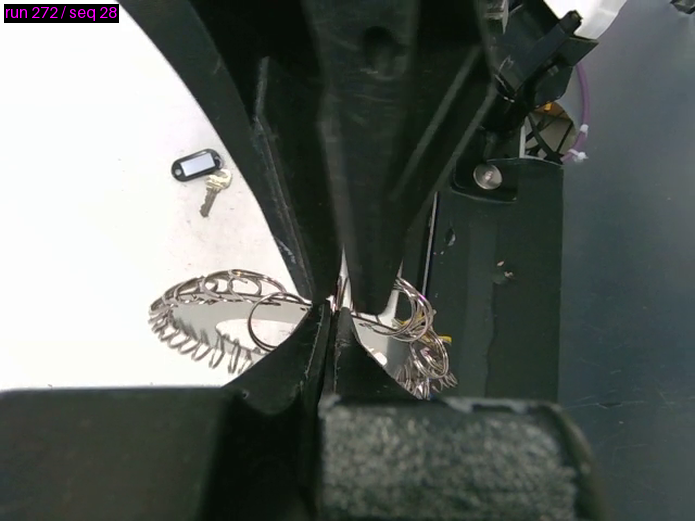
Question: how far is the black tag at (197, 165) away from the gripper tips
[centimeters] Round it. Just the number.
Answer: 32

